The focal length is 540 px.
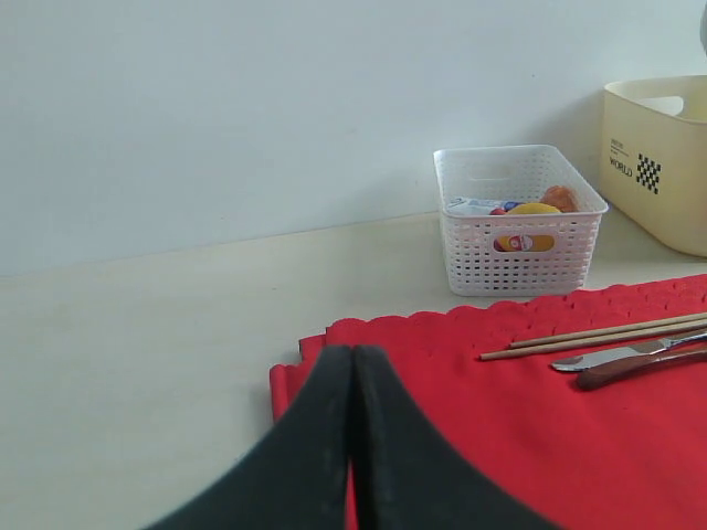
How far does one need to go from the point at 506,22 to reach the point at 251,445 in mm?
547

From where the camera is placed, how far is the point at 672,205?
605mm

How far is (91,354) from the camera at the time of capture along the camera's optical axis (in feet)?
1.630

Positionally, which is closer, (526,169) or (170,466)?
(170,466)

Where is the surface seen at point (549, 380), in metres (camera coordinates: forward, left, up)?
(0.407, -0.147, -0.104)

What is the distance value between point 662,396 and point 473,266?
0.624ft

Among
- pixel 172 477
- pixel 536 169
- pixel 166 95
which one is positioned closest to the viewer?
pixel 172 477

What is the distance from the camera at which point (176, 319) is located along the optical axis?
0.540 meters

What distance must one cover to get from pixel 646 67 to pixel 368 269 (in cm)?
47.0

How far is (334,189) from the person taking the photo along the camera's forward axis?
0.692 m

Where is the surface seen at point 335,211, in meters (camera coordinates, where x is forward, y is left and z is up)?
(0.705, 0.022, 0.038)

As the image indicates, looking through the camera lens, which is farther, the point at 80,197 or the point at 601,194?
the point at 601,194

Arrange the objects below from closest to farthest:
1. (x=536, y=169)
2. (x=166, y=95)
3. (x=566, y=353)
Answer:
(x=566, y=353)
(x=166, y=95)
(x=536, y=169)

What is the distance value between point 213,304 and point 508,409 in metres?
0.313

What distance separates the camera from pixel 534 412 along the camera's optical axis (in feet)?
1.244

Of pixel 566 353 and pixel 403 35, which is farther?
pixel 403 35

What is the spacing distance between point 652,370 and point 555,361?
70 mm

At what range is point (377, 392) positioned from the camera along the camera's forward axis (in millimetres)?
93

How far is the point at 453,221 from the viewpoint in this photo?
50.5cm

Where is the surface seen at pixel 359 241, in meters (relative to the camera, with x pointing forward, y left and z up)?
(0.673, -0.009, -0.001)

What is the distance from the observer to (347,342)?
46.6 centimetres

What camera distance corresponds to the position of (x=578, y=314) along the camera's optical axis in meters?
0.481

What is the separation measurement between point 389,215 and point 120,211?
13.07 inches
